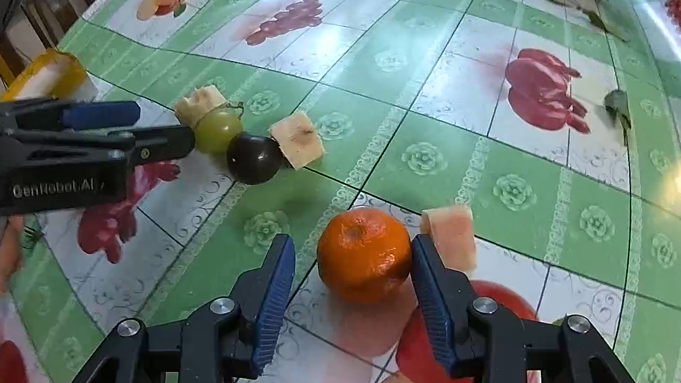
If every pixel's y is replaced by the image height minus y, which side of the green grape @ x=219, y=126 does the orange @ x=362, y=247 land on, left or right? Right
Would the camera flash's light be weaker by the time it reached the orange @ x=362, y=247 than at the green grape @ x=219, y=126? No
If y increases upward from the bottom of the image, is the y of the beige chunk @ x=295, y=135 minus the y of the orange @ x=362, y=247 negative or positive? Positive
Of the orange @ x=362, y=247 and the green grape @ x=219, y=126, is the orange @ x=362, y=247 the one that isn't nearer the camera? No
Which side of the green grape @ x=219, y=126 needs a block so the orange @ x=362, y=247 can't slide sideways into it, right or left, from the camera's view? Right
